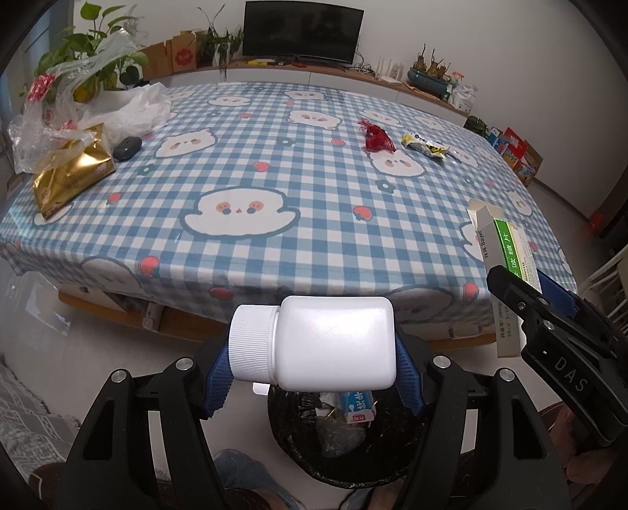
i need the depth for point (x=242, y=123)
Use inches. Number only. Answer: 14.4
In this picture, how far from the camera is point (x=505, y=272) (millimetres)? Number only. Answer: 114
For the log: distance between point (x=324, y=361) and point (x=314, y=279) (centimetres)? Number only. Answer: 13.1
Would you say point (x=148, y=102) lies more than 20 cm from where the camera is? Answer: Yep
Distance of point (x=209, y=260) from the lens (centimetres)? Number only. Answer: 20.7
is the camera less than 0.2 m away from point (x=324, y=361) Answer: Yep
